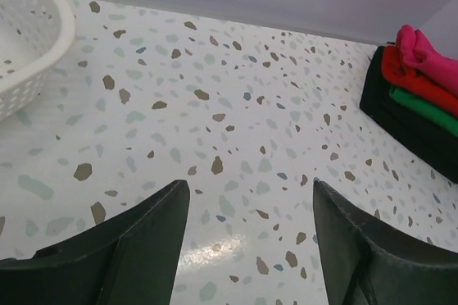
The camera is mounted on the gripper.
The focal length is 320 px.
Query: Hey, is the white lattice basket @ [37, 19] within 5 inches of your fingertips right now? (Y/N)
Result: N.
